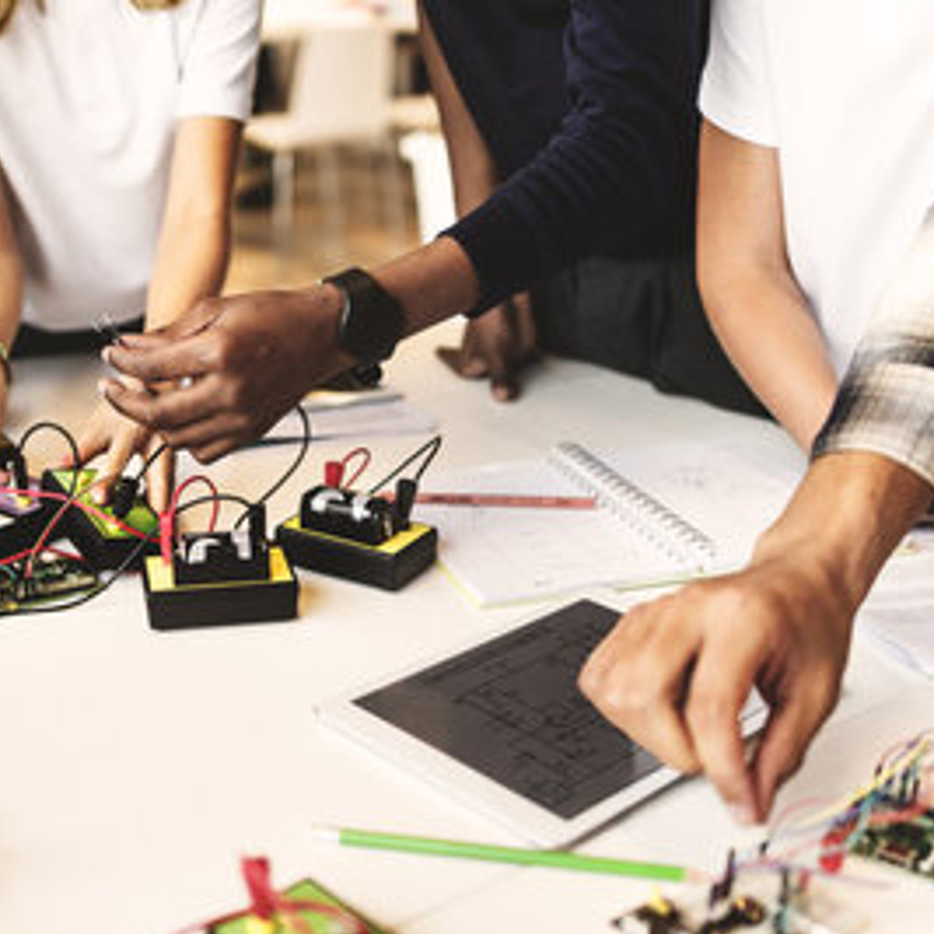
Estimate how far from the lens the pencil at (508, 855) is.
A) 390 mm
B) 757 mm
B
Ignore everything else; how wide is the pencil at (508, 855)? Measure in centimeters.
0.6 cm
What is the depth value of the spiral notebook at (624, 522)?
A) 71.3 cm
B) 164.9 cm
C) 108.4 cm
C
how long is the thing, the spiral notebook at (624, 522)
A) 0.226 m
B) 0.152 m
A
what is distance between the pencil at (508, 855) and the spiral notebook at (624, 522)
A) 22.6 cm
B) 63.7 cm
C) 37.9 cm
C
